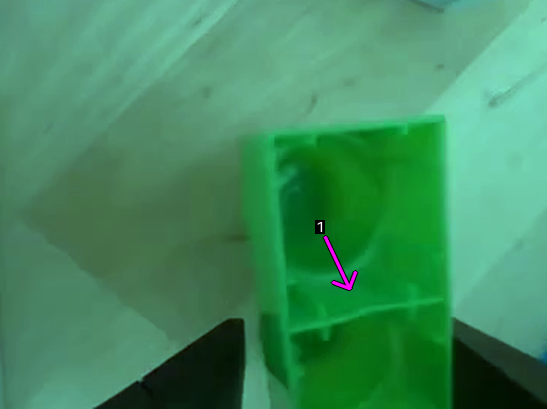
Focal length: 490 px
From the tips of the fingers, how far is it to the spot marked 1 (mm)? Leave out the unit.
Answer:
16
